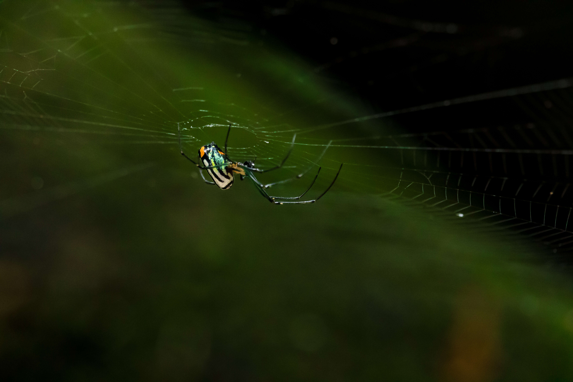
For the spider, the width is 8 mm.
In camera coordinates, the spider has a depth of 51 mm.
